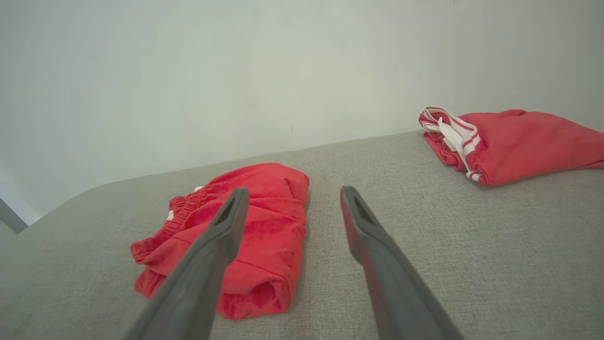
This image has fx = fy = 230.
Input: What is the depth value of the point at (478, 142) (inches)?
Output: 10.5 inches
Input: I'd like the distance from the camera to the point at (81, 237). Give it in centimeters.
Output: 31.5 centimeters
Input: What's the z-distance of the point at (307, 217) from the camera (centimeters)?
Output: 26.1 centimeters
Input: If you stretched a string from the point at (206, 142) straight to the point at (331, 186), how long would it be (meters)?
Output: 0.489 meters
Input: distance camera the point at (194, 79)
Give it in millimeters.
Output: 575 millimeters
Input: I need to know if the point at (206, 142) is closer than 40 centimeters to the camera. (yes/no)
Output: no
